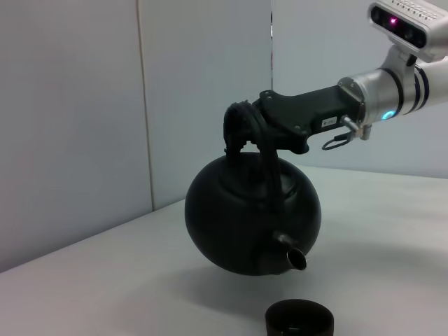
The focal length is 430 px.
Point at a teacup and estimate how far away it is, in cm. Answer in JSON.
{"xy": [299, 320], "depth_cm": 34.5}
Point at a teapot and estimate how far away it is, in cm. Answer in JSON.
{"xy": [245, 218], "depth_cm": 35.5}
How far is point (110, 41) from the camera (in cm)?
58.9
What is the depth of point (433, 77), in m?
0.44
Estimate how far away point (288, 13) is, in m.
0.93
